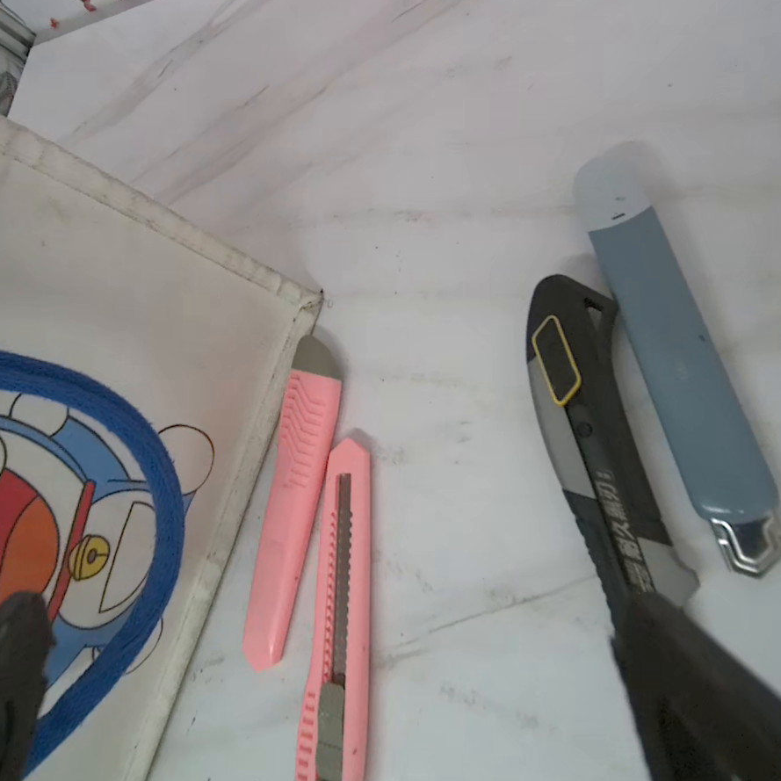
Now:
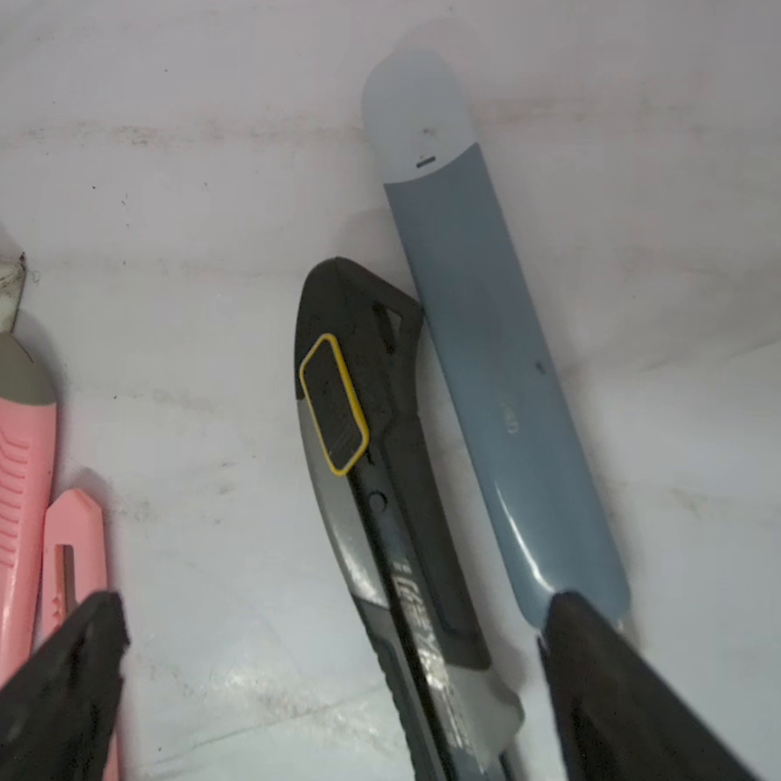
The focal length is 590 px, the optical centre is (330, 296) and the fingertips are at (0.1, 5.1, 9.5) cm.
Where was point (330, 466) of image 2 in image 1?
[553, 398]
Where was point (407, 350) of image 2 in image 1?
[605, 334]
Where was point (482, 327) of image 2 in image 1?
[659, 314]
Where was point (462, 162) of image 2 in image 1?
[642, 216]
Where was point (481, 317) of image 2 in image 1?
[659, 309]
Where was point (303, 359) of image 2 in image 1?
[534, 332]
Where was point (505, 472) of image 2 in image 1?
[679, 407]
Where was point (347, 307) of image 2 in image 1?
[565, 302]
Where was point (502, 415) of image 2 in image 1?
[675, 367]
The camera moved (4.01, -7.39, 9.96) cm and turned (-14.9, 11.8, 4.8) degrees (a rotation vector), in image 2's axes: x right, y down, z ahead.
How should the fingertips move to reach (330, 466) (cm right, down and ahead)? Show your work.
In image 1: (553, 398)
Lens distortion: small
Corrected for the turn = (553, 398) rotated by (14.9, -11.8, -4.8) degrees = (422, 229)
Shift in y = 229 - 466 = -237 px
Pixels from centre = 229 - 296 = -67 px
Depth = (focal length · move down - pixels from centre · move ahead) / shift = (590 · (-7.39) - (-67) · 9.96) / (-237) = (-4360.1 - (-667.32)) / (-237) = -3692.78 / (-237) = 15.6 cm
Right of the camera ≈ 0.0 cm
Down from the camera ≈ 4.2 cm
Offset = (right, down, depth) - fingertips = (0.0, 4.2, 15.6) - (0.1, 5.1, 9.5) = (-0.1, -0.9, 6.1) cm
Between the fingers? no
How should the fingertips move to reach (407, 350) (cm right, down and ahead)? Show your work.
In image 1: (605, 334)
Lens distortion: small
Corrected for the turn = (605, 334) rotated by (14.9, -11.8, -4.8) degrees = (468, 164)
Shift in y = 164 - 350 = -186 px
Pixels from centre = 164 - 296 = -132 px
Depth = (focal length · move down - pixels from centre · move ahead) / shift = (590 · (-7.39) - (-132) · 9.96) / (-186) = (-4360.1 - (-1314.72)) / (-186) = -3045.38 / (-186) = 16.4 cm
Right of the camera = (x - centre x) · depth / focal length = (407 - 330) · 16.4 / 590 = 2.1 cm
Down from the camera = (y - centre y) · depth / focal length = (350 - 296) · 16.4 / 590 = 1.5 cm
Offset = (right, down, depth) - fingertips = (2.1, 1.5, 16.4) - (0.1, 5.1, 9.5) = (2.0, -3.6, 6.9) cm
Between the fingers? no
